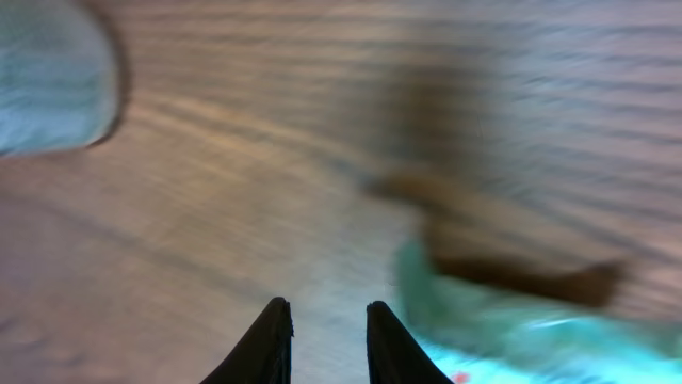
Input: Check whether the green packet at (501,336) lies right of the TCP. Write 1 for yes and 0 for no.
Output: 1
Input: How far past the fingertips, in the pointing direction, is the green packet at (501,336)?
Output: 0.018 m
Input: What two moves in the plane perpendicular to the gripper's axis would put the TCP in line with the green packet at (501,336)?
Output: right: 0.058 m; down: 0.027 m
